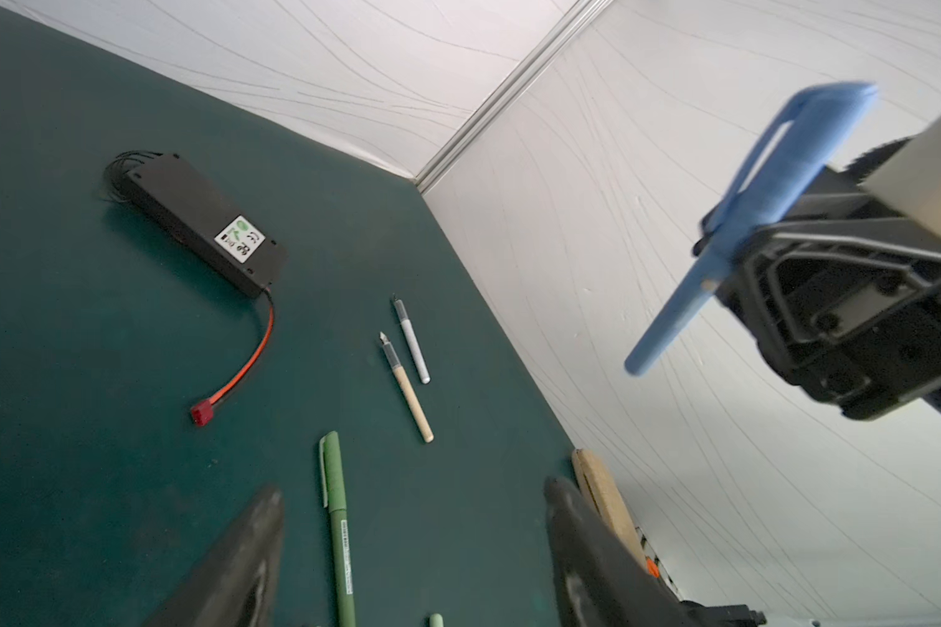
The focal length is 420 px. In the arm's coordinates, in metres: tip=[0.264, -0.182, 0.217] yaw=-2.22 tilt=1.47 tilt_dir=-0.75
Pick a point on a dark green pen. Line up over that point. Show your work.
Dark green pen: at (330, 448)
Going straight down, the gripper lands: below the image
Offset right in the image ≈ 0.098 m
Offset up in the image ≈ 0.156 m
Image right, in the arm's axes = (cos(yaw), sin(yaw)) = (cos(-2.22), sin(-2.22)) = (-0.605, -0.797)
Image up, in the arm's axes = (-sin(yaw), cos(yaw)) = (0.797, -0.605)
Move = offset right × image right + offset up × image up = 0.098 × (-0.605, -0.797) + 0.156 × (0.797, -0.605) = (0.065, -0.172) m
Goal = tip + move = (0.264, -0.182) + (0.065, -0.172) = (0.329, -0.354) m
Distance to move = √(0.065² + (-0.172)²) = 0.184 m
Lined up before moving (within 0.02 m)? 0.184 ≥ 0.02, so no
